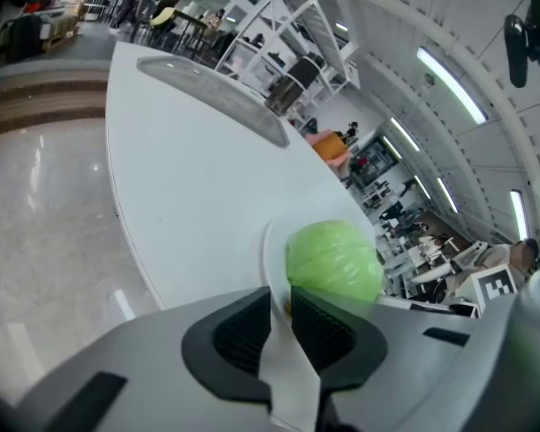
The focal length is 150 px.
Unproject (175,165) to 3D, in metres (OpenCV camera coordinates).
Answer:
(-0.084, -0.044, 0.121)

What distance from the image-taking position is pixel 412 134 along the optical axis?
2982 mm

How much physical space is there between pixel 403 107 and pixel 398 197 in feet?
8.27

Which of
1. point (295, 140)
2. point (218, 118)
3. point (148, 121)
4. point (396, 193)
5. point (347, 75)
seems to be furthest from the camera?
point (396, 193)

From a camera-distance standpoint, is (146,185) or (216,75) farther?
(216,75)

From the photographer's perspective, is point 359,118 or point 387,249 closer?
point 387,249

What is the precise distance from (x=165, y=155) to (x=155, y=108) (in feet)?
0.29

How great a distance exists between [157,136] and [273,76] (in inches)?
83.38

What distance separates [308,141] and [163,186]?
2338 millimetres

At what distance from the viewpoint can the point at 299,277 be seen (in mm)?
118

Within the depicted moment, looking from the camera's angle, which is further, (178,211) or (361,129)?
(361,129)

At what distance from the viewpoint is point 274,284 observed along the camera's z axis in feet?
0.40

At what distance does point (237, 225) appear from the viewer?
13.1cm

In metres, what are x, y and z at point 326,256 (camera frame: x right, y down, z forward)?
(0.043, 0.032, 0.111)

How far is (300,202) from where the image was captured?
0.23 m

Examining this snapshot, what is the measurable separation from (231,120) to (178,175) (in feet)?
0.60

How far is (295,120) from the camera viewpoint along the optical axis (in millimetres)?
3042

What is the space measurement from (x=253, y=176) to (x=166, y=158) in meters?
0.10

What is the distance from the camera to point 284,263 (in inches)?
5.52

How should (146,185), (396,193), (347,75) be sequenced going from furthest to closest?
(396,193), (347,75), (146,185)

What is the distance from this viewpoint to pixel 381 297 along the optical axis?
4.98 inches

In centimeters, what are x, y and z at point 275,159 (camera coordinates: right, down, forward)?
(0.8, -9.8, 25.7)

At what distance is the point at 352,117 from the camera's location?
419.1cm
